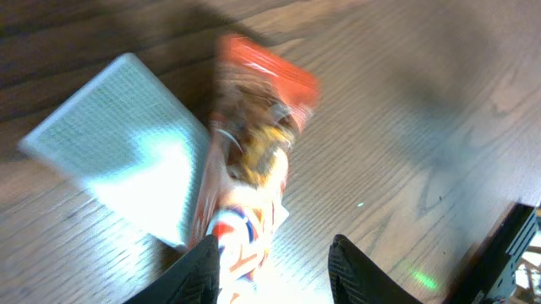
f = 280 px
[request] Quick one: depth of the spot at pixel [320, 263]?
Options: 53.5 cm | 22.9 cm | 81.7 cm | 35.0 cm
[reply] 22.9 cm
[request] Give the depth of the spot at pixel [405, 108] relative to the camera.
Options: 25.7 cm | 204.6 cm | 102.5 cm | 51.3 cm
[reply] 25.7 cm
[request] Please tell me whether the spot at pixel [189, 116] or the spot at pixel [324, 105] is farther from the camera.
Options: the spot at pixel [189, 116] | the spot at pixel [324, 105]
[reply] the spot at pixel [324, 105]
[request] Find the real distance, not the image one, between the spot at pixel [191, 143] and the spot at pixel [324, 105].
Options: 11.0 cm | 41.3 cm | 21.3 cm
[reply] 11.0 cm
